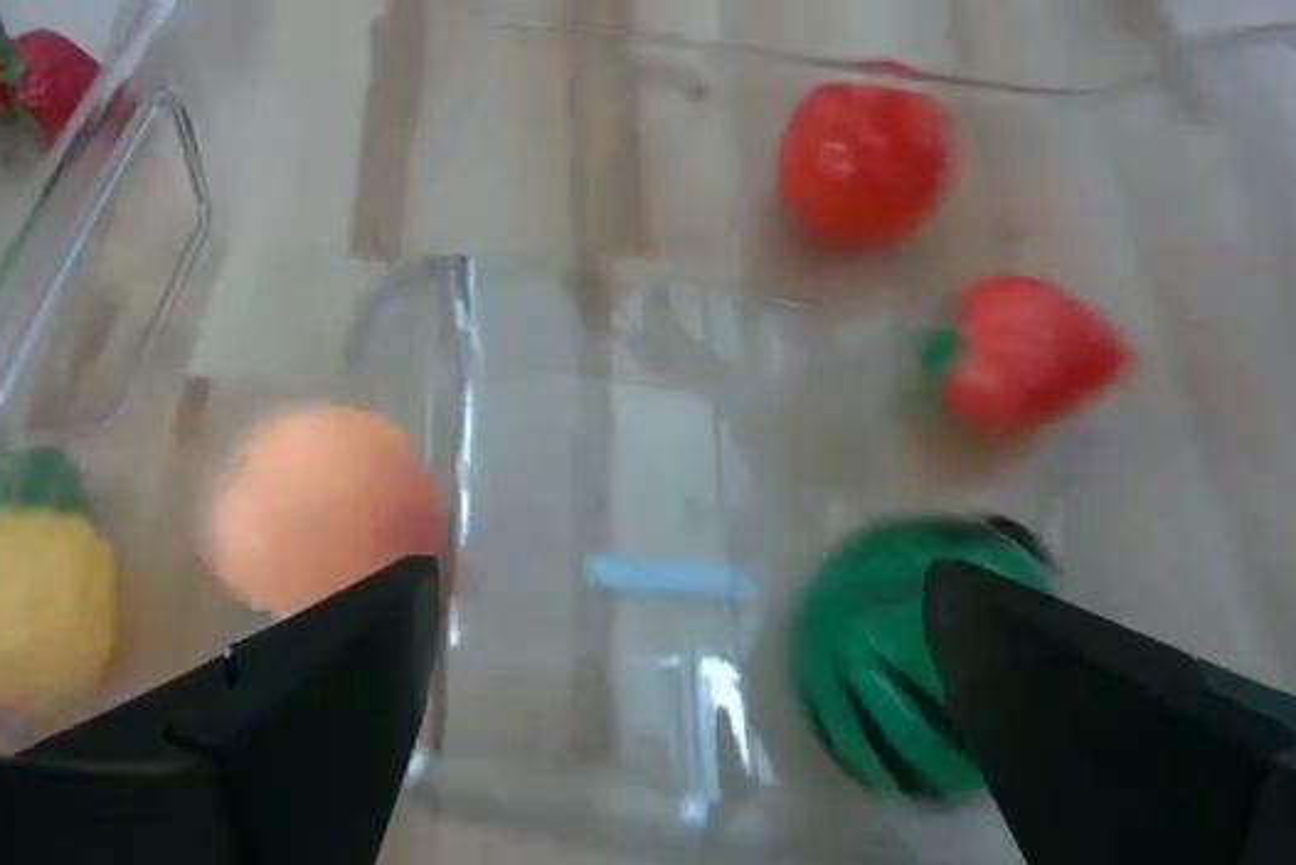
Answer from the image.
### If you edit the photo so the peach-coloured ball and the shiny red tomato seen at (866, 139) trade places, would the shiny red tomato seen at (866, 139) then be on the right or left of the peach-coloured ball?
A. right
B. left
B

### With 12 o'clock as straight ahead, which is closer to the direction of the peach-coloured ball for a viewer at the camera looking where it looks: 3 o'clock or 9 o'clock?
A. 9 o'clock
B. 3 o'clock
A

